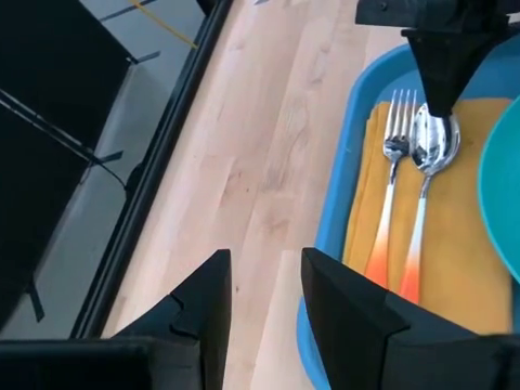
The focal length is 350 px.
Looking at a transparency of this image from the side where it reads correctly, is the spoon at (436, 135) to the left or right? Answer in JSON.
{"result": "right"}
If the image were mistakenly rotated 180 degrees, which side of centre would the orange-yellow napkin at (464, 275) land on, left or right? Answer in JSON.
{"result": "left"}
